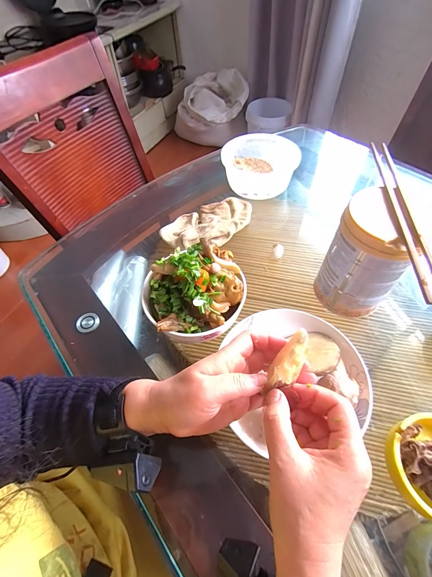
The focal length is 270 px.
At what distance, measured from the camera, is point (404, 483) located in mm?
278

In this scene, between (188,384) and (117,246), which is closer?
(188,384)

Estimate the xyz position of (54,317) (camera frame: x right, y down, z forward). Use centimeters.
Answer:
(-26.6, 4.8, 44.9)

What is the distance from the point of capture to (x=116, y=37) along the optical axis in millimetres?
1518

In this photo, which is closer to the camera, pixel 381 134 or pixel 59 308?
pixel 59 308

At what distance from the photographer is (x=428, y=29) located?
1.186 metres

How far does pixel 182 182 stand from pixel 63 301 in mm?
367

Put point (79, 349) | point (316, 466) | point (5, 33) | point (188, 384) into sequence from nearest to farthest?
point (316, 466) < point (188, 384) < point (79, 349) < point (5, 33)

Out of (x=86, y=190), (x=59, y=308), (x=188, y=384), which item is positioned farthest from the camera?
(x=86, y=190)

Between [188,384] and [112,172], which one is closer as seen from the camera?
[188,384]

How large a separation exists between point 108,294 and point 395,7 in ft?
5.597

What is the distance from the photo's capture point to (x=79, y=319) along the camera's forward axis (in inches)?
16.96

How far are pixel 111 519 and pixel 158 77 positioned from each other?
2.336m

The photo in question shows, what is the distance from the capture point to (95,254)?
0.514 meters

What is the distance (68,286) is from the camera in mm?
480

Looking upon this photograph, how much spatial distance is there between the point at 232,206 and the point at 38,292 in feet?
1.274

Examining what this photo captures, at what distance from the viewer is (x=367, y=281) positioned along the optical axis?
13.48 inches

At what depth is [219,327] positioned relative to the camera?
13.10 inches

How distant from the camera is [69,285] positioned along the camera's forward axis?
18.94 inches

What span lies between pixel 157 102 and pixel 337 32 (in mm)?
1241

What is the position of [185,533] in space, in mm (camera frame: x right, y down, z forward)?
(-56, 444, 495)

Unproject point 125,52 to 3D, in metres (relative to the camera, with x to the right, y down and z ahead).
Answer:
(-0.565, -1.476, 1.711)

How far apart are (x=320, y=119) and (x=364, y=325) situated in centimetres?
141.9
